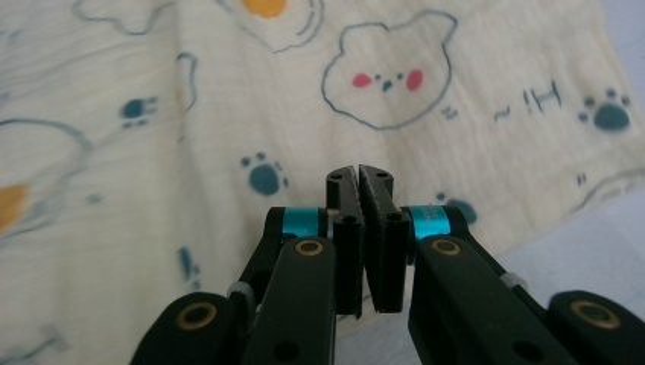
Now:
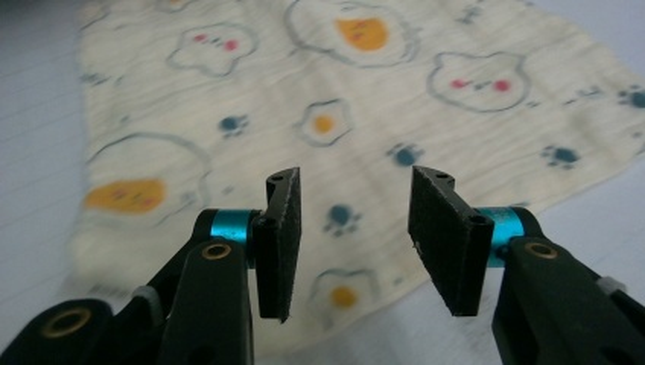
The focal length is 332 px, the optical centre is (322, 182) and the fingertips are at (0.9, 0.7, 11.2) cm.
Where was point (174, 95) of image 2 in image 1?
[73, 62]
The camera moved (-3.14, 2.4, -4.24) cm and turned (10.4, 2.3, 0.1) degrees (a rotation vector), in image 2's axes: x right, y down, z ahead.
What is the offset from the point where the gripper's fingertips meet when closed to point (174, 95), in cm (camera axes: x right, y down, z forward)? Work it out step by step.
In image 1: (73, 62)
Lens distortion: small
Corrected for the turn = (73, 62) rotated by (-10.4, -2.3, -0.1) degrees = (64, 124)
Shift in x = 64 - 174 = -110 px
Pixels from centre = 64 - 322 = -258 px
Depth = (focal length * move right - pixels from centre * move ahead) / shift = (332 * (-3.14) - (-258) * (-4.24)) / (-110) = (-1042.48 - 1093.92) / (-110) = -2136.4 / (-110) = 19.4 cm
Right of the camera = (x - centre x) * depth / focal length = (174 - 322) * 19.4 / 332 = -8.6 cm
Down from the camera = (y - centre y) * depth / focal length = (95 - 182) * 19.4 / 332 = -5.1 cm
From the fingertips = (right, down, depth) - fingertips = (-8.6, -5.1, 19.4) - (0.9, 0.7, 11.2) = (-9.5, -5.8, 8.2) cm
Between the fingers? no
